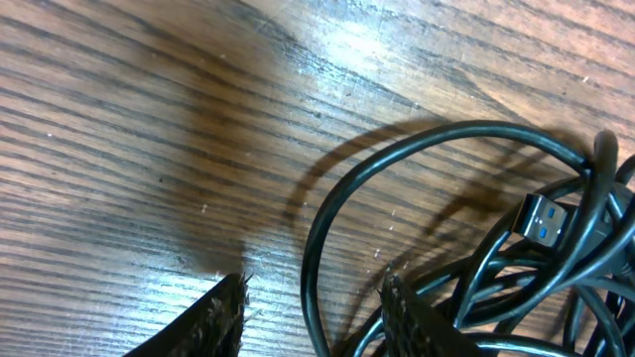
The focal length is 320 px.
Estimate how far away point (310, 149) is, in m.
0.10
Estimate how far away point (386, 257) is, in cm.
11.3
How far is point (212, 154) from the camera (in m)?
0.09
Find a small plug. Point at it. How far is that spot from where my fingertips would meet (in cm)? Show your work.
Where the fingertips would meet: at (315, 293), depth ~ 9.5 cm
Small plug: at (541, 217), depth ~ 8.7 cm
Ahead = object depth - fingertip depth = 8.7 - 9.5 = -0.8 cm
Right of the fingertips ~ 6.2 cm
Down from the fingertips ~ -2.3 cm
Total distance = sqrt(ahead**2 + right**2 + down**2) = sqrt((-0.8)**2 + 6.2**2 + (-2.3)**2) = 6.7 cm
